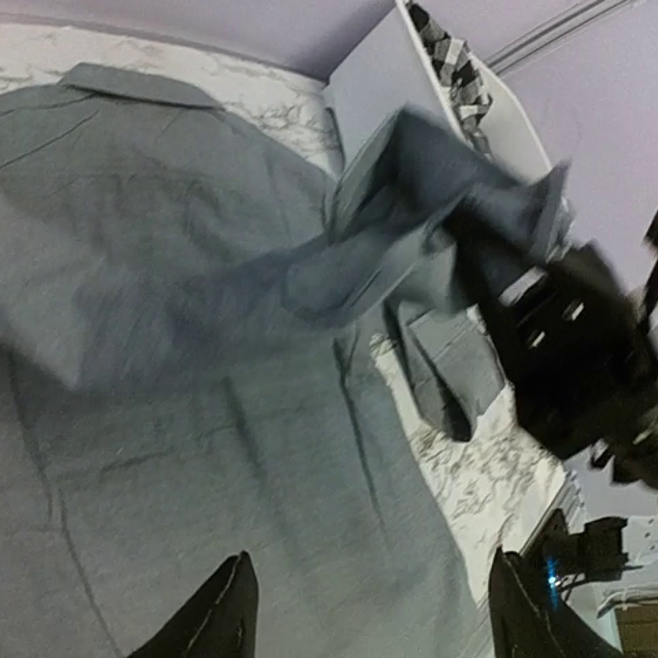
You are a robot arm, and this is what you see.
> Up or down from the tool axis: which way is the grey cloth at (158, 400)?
down
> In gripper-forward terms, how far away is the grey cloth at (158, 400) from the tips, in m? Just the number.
0.182
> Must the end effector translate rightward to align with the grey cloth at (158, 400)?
No
